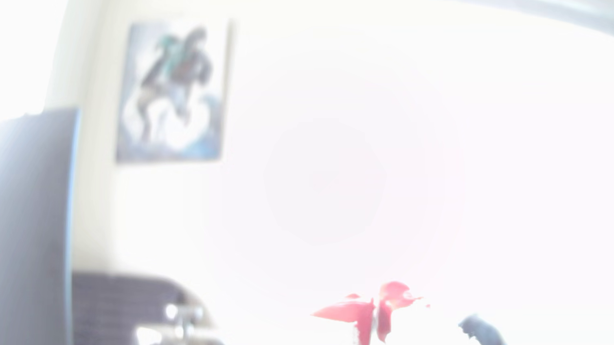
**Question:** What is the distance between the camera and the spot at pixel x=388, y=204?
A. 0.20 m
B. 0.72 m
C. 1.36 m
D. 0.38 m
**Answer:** C

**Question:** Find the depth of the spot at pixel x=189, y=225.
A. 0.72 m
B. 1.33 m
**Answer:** B

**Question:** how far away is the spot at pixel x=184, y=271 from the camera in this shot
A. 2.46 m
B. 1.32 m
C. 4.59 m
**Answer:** B

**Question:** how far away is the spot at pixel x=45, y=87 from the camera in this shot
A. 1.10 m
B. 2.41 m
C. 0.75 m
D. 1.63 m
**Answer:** A

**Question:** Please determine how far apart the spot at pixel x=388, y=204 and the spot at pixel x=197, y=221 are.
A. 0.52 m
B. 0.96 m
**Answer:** A

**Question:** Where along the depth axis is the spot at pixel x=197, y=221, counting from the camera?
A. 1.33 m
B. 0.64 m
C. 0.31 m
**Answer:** A

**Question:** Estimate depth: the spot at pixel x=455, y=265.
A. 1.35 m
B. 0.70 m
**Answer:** A

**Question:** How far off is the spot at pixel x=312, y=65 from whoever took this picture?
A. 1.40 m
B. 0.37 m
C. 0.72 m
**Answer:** A

